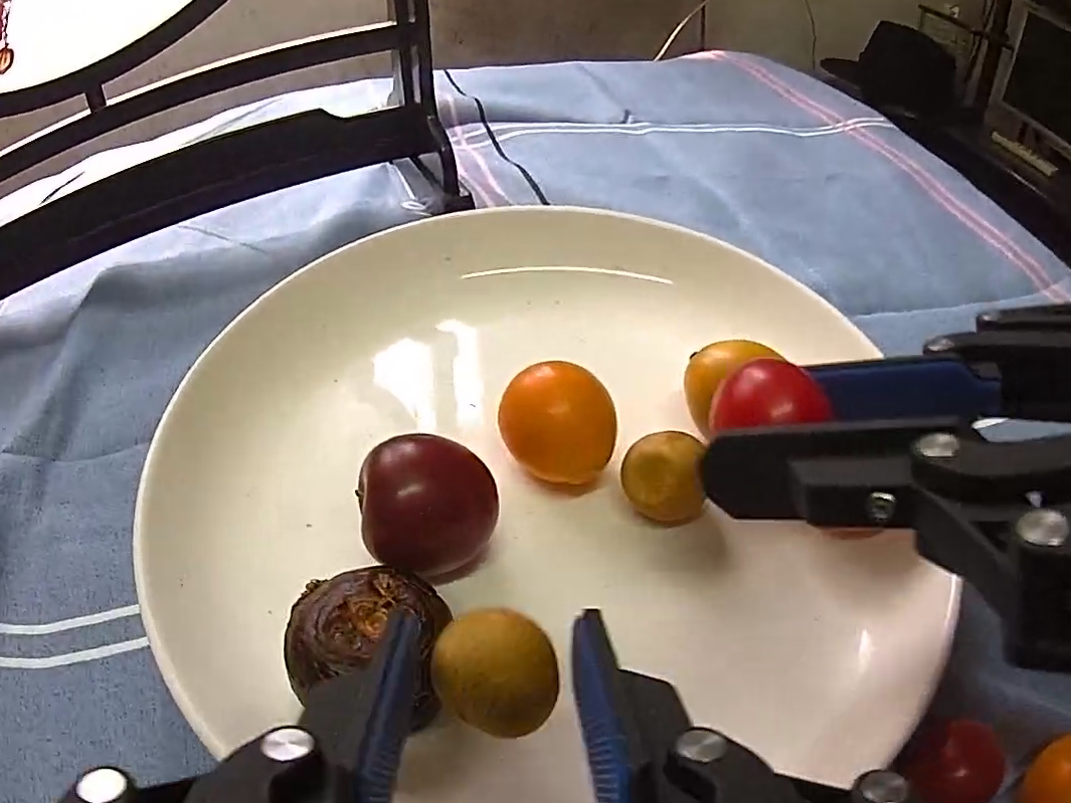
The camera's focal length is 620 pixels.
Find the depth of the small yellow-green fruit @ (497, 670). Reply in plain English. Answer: 10.7 cm, roughly.
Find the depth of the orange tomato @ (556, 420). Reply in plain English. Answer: 17.8 cm, roughly.
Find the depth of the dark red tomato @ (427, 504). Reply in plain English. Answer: 15.6 cm, roughly.
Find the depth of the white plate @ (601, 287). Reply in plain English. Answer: 25.0 cm, roughly.
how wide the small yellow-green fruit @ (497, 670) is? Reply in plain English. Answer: It measures about 2.4 cm.
